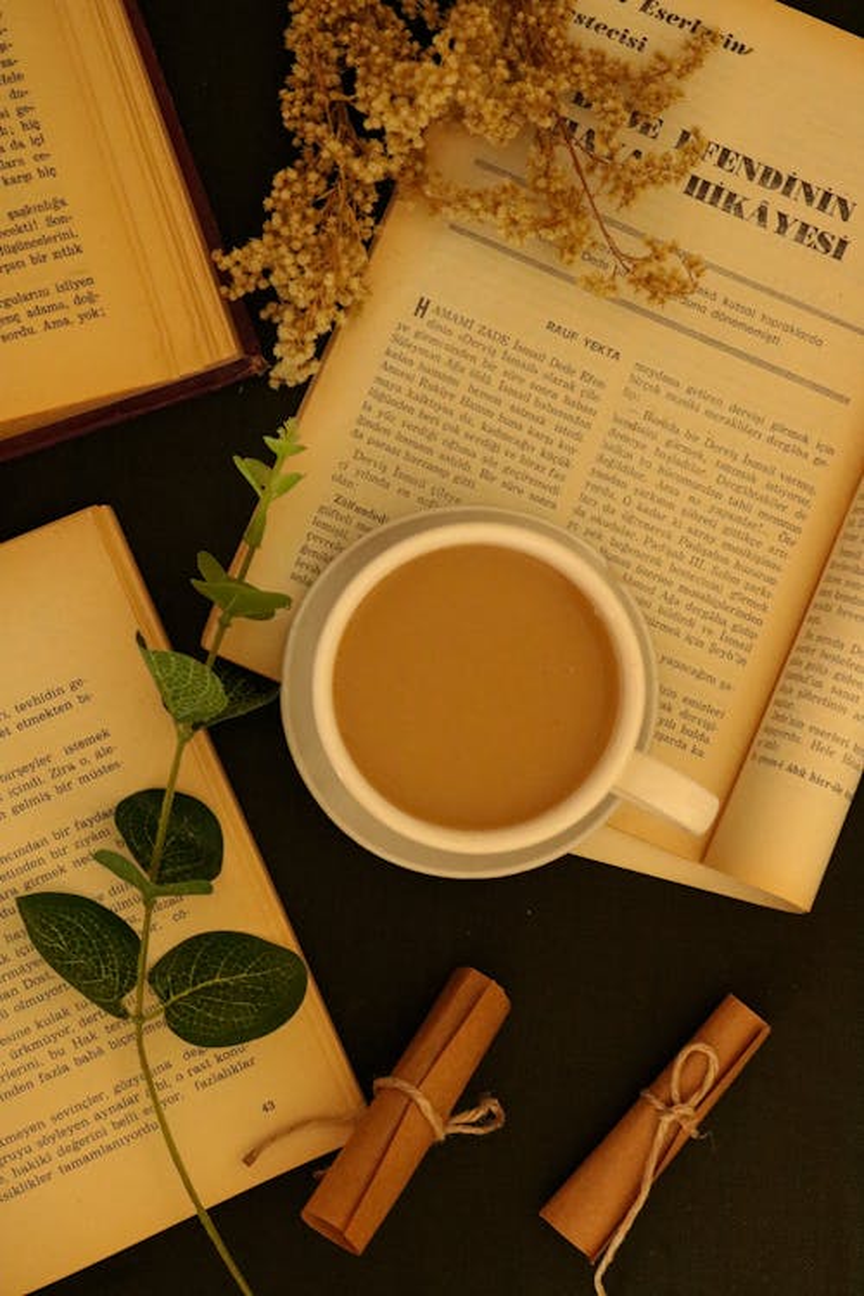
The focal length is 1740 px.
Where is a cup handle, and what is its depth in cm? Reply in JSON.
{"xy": [667, 794], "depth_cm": 47.9}
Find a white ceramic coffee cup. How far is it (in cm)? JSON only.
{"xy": [626, 731], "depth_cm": 48.7}
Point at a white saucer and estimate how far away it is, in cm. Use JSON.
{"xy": [313, 745], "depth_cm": 50.4}
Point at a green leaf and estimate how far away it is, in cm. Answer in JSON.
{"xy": [227, 987], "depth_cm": 50.2}
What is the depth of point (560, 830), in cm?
48.8
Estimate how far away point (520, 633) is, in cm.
49.8
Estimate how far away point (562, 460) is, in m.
0.53
